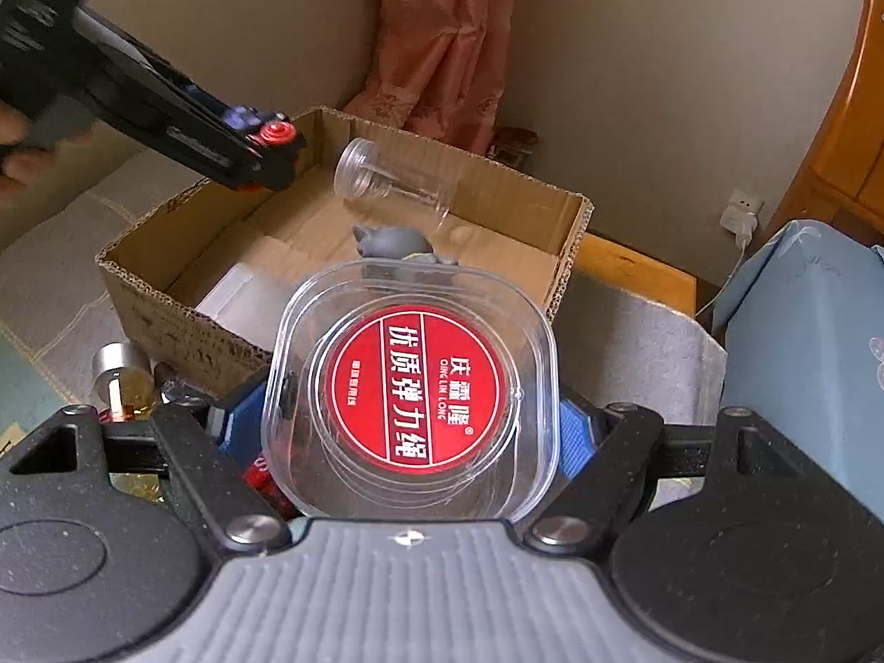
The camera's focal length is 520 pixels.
How wide is the red lid label where the fingers would close on it?
=> The red lid label has a width of 38 millimetres.
I'd like to know the distance between the red lid label seen at (417, 389) and the box seen at (510, 224).
=> The real-world distance between the red lid label seen at (417, 389) and the box seen at (510, 224) is approximately 334 millimetres.
Estimate how far from the lens the box is.
=> The distance between the lens and the box is 429 millimetres.
